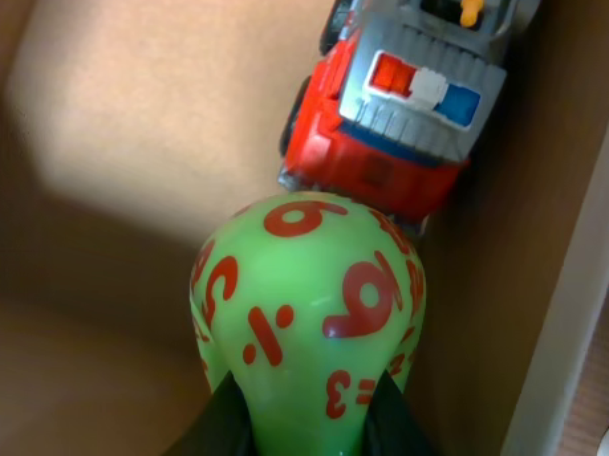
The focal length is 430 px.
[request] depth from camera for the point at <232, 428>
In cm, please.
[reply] 6.6 centimeters.
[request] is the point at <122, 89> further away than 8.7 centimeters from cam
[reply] Yes.
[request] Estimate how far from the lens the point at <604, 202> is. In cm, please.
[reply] 7.9 centimeters.
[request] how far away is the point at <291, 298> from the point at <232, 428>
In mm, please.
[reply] 22 millimeters.
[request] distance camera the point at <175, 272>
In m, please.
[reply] 0.172 meters.
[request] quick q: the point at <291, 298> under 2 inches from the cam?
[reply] No.
